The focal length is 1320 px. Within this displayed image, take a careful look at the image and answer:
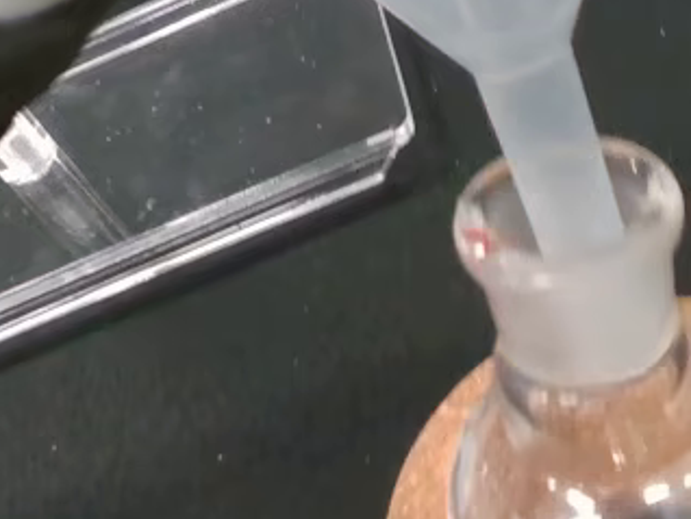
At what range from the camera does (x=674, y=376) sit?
0.561 ft

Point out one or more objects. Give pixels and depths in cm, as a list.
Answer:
- round-bottom flask [620, 487]: 17.1 cm

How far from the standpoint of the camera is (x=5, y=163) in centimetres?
34.1

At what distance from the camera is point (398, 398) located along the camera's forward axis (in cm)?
26.0

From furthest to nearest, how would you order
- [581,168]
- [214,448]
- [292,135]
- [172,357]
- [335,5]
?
1. [335,5]
2. [292,135]
3. [172,357]
4. [214,448]
5. [581,168]

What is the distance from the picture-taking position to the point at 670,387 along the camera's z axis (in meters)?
0.170

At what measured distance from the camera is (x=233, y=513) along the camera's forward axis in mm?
260

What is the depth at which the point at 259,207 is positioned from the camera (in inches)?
12.00

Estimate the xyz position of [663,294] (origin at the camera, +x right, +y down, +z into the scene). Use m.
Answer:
(0.039, 0.004, 0.160)

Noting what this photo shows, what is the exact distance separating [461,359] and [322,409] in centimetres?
3.0

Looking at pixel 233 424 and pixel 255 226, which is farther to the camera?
pixel 255 226

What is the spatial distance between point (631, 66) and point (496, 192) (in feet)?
0.477

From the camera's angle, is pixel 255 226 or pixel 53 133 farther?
pixel 53 133

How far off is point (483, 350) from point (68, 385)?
0.098 metres

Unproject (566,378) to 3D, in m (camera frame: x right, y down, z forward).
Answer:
(0.027, 0.015, 0.162)

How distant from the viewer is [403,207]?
0.292m

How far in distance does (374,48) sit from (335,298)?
7.3 centimetres

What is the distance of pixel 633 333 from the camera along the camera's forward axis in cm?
15.9
